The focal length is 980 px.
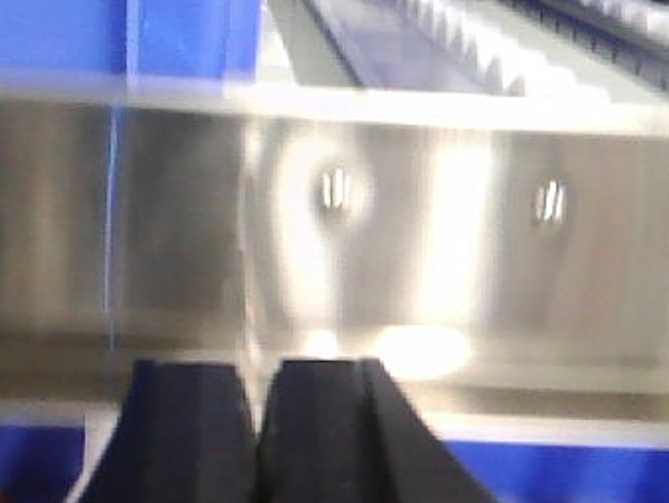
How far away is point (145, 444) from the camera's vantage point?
0.307 feet

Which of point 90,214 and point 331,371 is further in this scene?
point 90,214

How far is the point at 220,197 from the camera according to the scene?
255 mm

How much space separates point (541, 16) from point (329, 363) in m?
0.680

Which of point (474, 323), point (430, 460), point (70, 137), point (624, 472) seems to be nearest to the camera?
point (430, 460)

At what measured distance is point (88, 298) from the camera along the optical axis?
0.264 meters

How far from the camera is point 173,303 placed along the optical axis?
268 millimetres

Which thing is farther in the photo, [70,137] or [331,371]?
[70,137]

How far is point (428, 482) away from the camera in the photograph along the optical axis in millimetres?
89

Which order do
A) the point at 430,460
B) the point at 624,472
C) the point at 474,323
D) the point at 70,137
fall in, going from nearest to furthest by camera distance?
1. the point at 430,460
2. the point at 70,137
3. the point at 474,323
4. the point at 624,472

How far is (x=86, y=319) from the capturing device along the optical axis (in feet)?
0.876

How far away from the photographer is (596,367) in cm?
29.6

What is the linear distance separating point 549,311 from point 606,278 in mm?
18

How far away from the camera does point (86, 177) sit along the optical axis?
247mm

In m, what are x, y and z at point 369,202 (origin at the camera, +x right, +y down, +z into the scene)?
(0.009, -0.013, 0.262)

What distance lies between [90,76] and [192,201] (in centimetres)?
4.3

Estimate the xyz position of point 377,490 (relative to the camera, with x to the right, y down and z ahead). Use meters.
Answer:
(0.004, 0.022, 0.092)

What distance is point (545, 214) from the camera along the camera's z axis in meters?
0.270

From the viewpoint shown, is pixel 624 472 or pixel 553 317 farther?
pixel 624 472

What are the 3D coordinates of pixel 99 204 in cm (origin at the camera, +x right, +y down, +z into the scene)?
(-6.2, -1.2, 25.2)

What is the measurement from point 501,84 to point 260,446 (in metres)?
0.302

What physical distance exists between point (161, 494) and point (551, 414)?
0.224 meters

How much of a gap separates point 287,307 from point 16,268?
75mm
